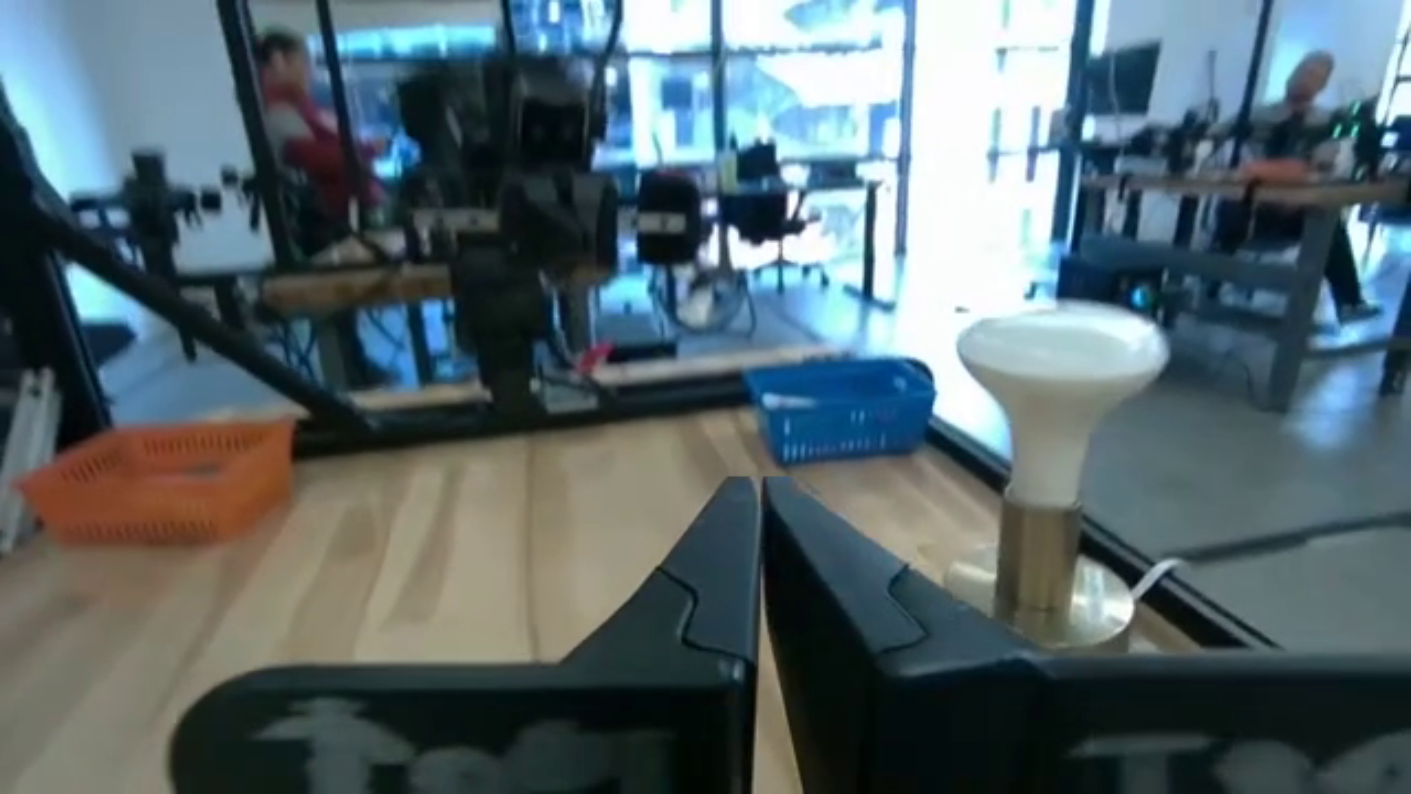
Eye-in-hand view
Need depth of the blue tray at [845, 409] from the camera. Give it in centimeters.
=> Approx. 59.6cm.
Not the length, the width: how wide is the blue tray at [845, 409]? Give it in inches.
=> Approx. 5.8in.
